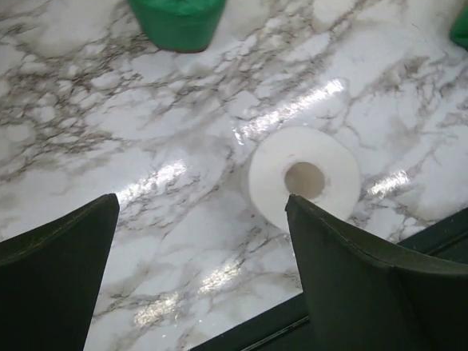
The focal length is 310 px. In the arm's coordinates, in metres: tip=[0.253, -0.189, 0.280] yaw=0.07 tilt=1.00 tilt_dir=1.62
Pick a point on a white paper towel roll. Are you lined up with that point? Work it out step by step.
White paper towel roll: at (300, 161)
Going straight down, the gripper lands at: (203, 202)
Gap right in the picture ≈ 0.095 m
Gap up in the picture ≈ 0.039 m
Picture right, in the arm's axes = (cos(yaw), sin(yaw)) = (cos(0.07), sin(0.07)) = (0.998, 0.070)
Picture up, in the arm's axes = (-sin(yaw), cos(yaw)) = (-0.070, 0.998)
Move = gap right * picture right + gap up * picture up = 0.095 * (0.998, 0.070) + 0.039 * (-0.070, 0.998) = (0.092, 0.046) m
New position = tip + move = (0.253, -0.189) + (0.092, 0.046) = (0.345, -0.143) m
Distance to move = sqrt(0.092^2 + 0.046^2) = 0.103 m
Lined up (within 0.02 m)? 0.103 >= 0.02, so no
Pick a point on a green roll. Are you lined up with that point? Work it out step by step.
Green roll: at (176, 2)
Going straight down, the gripper lands at: (203, 202)
Gap right in the picture ≈ -0.028 m
Gap up in the picture ≈ 0.200 m
Picture right, in the arm's axes = (cos(yaw), sin(yaw)) = (cos(0.07), sin(0.07)) = (0.998, 0.070)
Picture up, in the arm's axes = (-sin(yaw), cos(yaw)) = (-0.070, 0.998)
Move = gap right * picture right + gap up * picture up = -0.028 * (0.998, 0.070) + 0.200 * (-0.070, 0.998) = (-0.042, 0.198) m
New position = tip + move = (0.253, -0.189) + (-0.042, 0.198) = (0.211, 0.009) m
Distance to move = sqrt((-0.042)^2 + 0.198^2) = 0.202 m
Lined up (within 0.02 m)? 0.202 >= 0.02, so no
